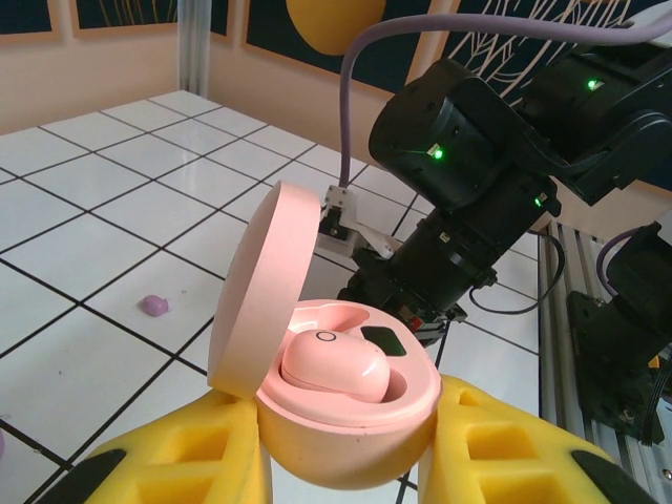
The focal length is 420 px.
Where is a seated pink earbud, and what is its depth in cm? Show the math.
Location: (328, 361)
Endpoints: (285, 352), (389, 375)
Apparent size = √((389 − 285)² + (375 − 352)²) = 107 px
True size ≈ 2.1 cm
Depth = focal length × true size ÷ apparent size = 420 × 2.1 ÷ 107 = 8.2 cm
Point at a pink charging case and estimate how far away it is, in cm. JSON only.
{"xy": [339, 441], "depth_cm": 7.1}
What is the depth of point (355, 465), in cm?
7.3
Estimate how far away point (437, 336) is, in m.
0.300
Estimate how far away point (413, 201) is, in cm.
64.8
